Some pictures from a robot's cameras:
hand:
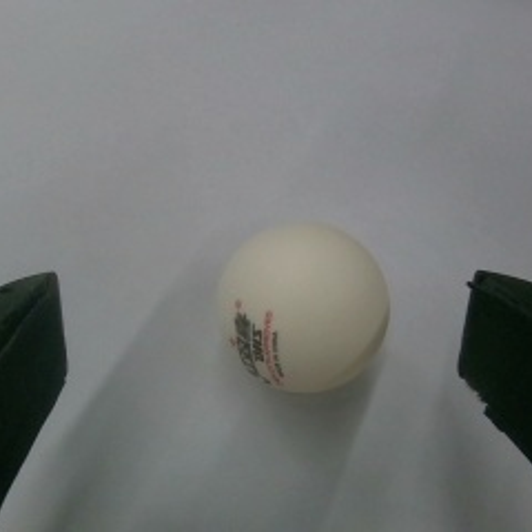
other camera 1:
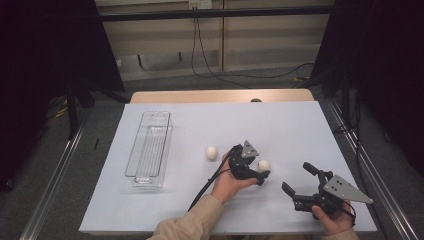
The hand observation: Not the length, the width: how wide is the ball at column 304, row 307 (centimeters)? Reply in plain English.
That'd be about 3.7 cm.

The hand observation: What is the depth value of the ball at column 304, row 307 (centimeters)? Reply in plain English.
It's about 9.8 cm away.

